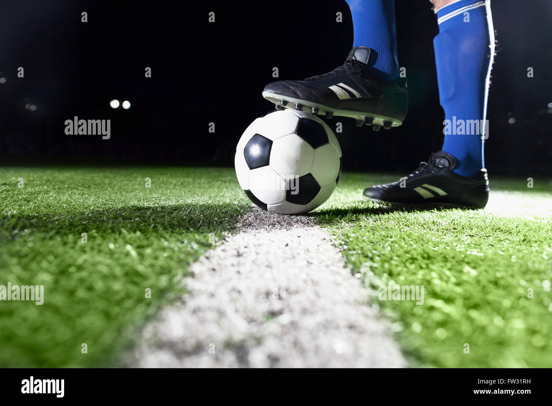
**Question:** distance from the cleat sole near (333, 111) to the soccer ball near (288, 162)? Use a full sentence.
**Answer:** The actual distance between the cleat sole near (333, 111) and the soccer ball near (288, 162) is close to 0.167 m.

**Question:** How far is it from the black soccer cleat near (345, 94) over to point (368, 48)? Use a full sentence.
**Answer:** The 3D distance between the black soccer cleat near (345, 94) and point (368, 48) comes to 0.147 m.

**Question:** distance point (263, 348) and point (471, 117)
Use a full sentence.
**Answer:** The actual distance between point (263, 348) and point (471, 117) is close to 0.804 m.

**Question:** Depth to the soccer ball near (288, 162), please. Use a full sentence.
**Answer:** Along the camera's viewing axis, the soccer ball near (288, 162) is 0.846 m out.

